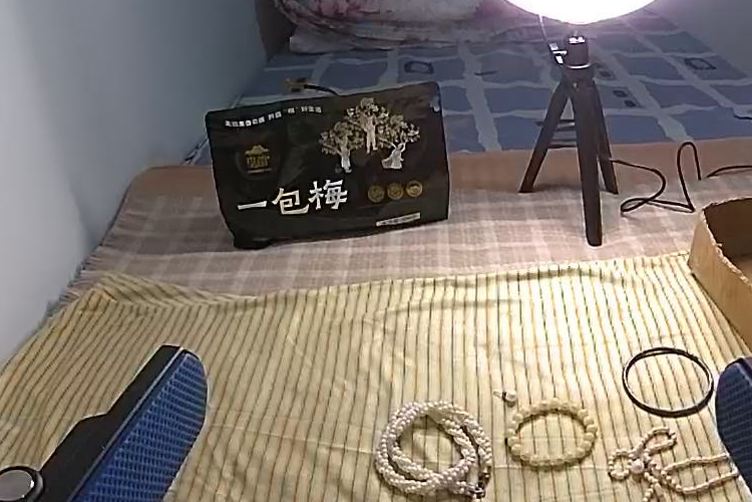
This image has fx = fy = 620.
**Not the length, the width: how wide is the dark printed bag?
Options: 5.6 inches | 1.5 inches | 0.8 inches | 2.9 inches**
5.6 inches

**How long is the dark printed bag, measured along its longest visible side?
Options: 20.1 inches | 43.4 inches | 9.3 inches**
9.3 inches

**Camera-to-tripod range?
Options: 39.5 inches | 24.1 inches**
24.1 inches

